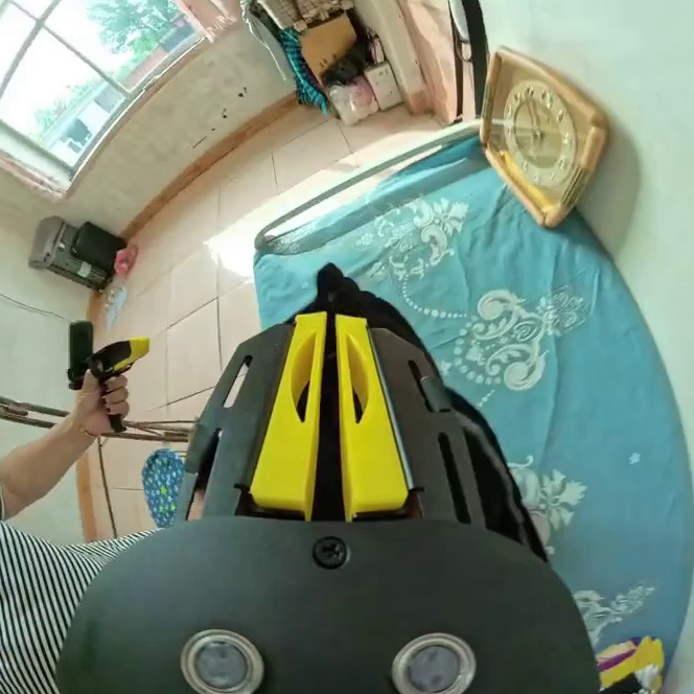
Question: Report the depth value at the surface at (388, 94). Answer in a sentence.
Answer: The z-distance from the camera to the surface at (388, 94) is 1671 millimeters.

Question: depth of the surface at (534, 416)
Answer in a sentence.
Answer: The surface at (534, 416) lies at roughly 563 millimeters from the camera.

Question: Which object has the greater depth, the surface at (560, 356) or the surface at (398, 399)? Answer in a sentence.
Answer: Of the two, the surface at (560, 356) and the surface at (398, 399), the farther is the surface at (560, 356).

